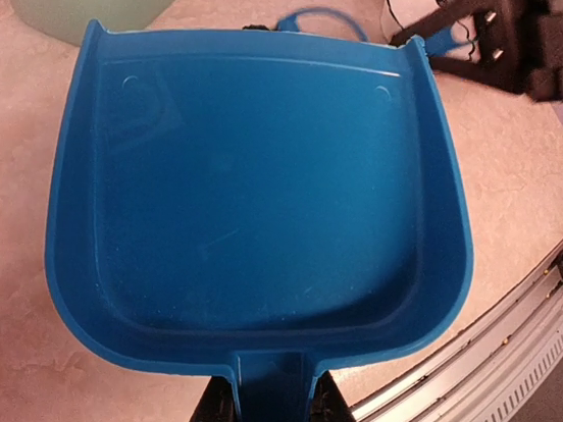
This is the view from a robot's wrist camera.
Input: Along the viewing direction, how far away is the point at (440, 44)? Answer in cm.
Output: Close to 17.3 centimeters.
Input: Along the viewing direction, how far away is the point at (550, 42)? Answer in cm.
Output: Close to 13.2 centimeters.
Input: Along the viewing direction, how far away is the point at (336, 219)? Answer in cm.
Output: Close to 10.9 centimeters.
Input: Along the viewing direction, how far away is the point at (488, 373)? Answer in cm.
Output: Close to 30.9 centimeters.
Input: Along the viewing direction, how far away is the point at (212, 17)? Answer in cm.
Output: Close to 36.3 centimeters.
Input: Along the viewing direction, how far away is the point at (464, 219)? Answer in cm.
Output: Close to 9.5 centimeters.
